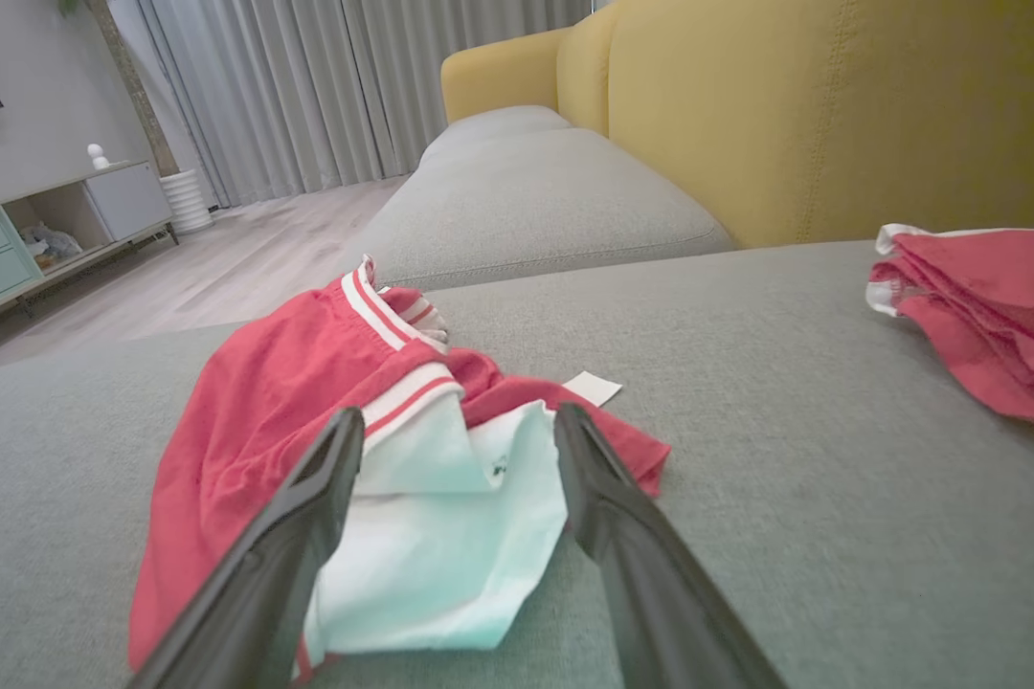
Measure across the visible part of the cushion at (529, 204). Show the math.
True size ≈ 47.3 cm
Edge pixels: (368, 226), (672, 185)
Size in pixels = √((672 − 368)² + (226 − 185)²) = 307 px
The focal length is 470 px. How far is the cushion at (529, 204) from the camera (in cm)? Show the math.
Depth = focal length × true size / size in pixels = 470 × 47.3 / 307 = 72.4 cm
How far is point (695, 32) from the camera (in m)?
0.68
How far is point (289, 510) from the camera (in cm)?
7.7
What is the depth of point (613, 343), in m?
0.28
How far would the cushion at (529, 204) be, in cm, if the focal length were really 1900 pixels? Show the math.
Depth = focal length × true size / size in pixels = 1900 × 47.3 / 307 = 292.7 cm
